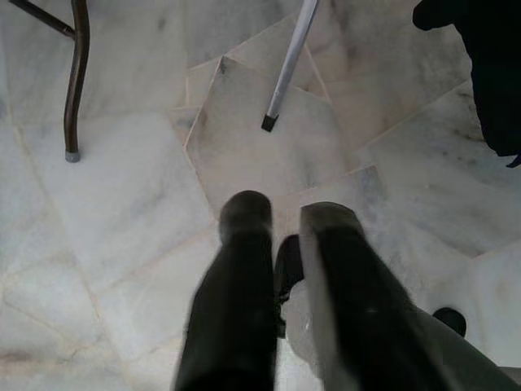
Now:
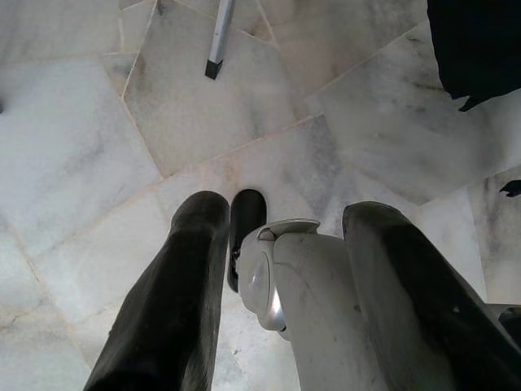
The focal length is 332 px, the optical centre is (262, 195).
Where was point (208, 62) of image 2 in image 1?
[265, 116]
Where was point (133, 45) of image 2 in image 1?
[197, 100]
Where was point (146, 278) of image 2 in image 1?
on the gripper
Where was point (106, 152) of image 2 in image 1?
[167, 198]
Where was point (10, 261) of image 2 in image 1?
[75, 297]
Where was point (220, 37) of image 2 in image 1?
[279, 96]
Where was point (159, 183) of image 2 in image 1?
[214, 228]
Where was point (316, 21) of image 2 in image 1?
[367, 78]
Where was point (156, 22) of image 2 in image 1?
[218, 80]
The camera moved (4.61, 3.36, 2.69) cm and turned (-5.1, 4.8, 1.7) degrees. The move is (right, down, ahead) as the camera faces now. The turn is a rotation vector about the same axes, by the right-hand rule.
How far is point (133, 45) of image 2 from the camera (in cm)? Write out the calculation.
Same point in image 1: (197, 100)
Lens distortion: small
With the camera's turn undone = (197, 100) rotated by (5.1, -4.8, -1.7) degrees = (162, 67)
Parallax in x = 162 - 133 = 29 px
Pixels from centre = 162 - 262 = -100 px
Depth = (focal length * move right - pixels from centre * move ahead) / parallax = (332 * 4.61 - (-100) * 2.69) / 29 = (1530.52 - (-269)) / 29 = 1799.52 / 29 = 62.1 cm
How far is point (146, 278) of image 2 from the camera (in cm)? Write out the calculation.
Same point in image 1: it moves with the camera, so can't triangulate
Depth: about 6.5 cm
